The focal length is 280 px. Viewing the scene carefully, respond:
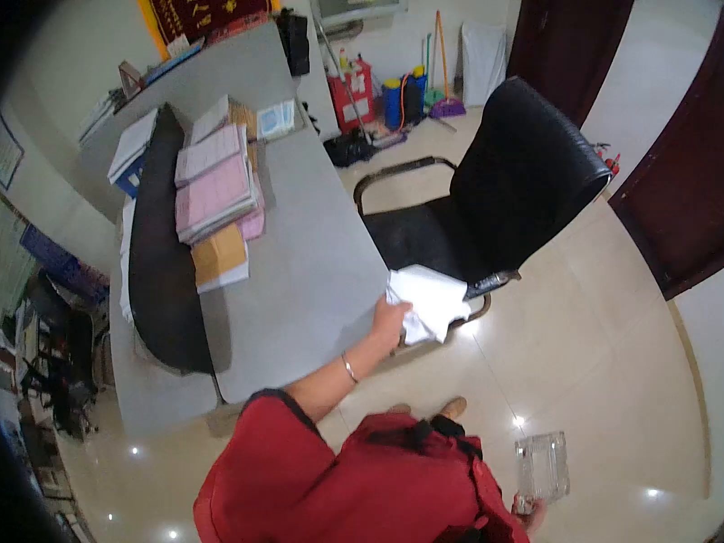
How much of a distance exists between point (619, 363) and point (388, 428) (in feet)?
5.809

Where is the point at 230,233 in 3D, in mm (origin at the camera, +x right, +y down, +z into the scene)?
(-435, -122, 839)

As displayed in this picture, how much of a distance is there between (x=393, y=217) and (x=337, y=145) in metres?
0.959

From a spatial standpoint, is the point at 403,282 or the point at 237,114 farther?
the point at 237,114

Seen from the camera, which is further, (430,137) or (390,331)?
(430,137)

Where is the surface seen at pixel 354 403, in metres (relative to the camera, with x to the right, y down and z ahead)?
(-0.053, 0.682, 1.329)

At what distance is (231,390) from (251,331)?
184 millimetres

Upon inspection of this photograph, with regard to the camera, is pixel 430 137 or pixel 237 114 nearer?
pixel 237 114

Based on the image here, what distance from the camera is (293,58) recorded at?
1.137 metres

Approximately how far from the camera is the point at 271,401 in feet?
1.020

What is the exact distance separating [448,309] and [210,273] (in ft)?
2.403

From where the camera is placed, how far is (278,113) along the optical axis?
1.070 m

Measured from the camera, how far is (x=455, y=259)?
990 mm

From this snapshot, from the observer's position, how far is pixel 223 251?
2.725 feet

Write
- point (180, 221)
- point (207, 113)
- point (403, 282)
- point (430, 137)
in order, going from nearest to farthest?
point (403, 282), point (180, 221), point (207, 113), point (430, 137)

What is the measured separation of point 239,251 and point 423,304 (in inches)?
23.75

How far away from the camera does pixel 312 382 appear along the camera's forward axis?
395 millimetres

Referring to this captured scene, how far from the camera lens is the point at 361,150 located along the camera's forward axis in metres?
1.859

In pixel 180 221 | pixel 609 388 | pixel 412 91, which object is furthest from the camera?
pixel 412 91

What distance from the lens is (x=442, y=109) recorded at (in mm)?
1951

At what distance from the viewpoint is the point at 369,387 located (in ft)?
4.348

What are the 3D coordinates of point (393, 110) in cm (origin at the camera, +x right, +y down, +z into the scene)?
(19.9, -115.4, 174.8)

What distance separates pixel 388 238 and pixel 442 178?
1025mm
